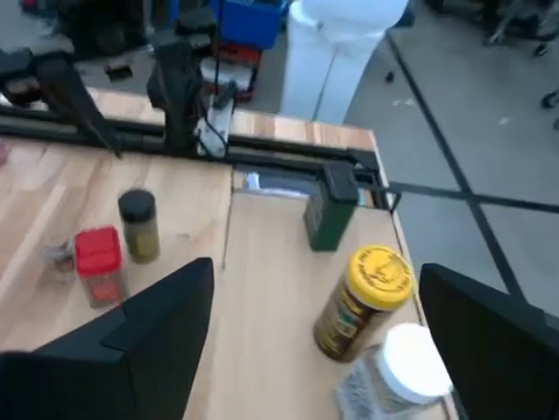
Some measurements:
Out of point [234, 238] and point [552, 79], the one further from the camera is point [552, 79].
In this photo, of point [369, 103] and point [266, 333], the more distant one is point [369, 103].
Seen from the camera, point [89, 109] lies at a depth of 302 mm.
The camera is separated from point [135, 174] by 647 mm.
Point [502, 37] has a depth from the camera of 3800 mm.
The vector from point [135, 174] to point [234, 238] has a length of 327 mm.
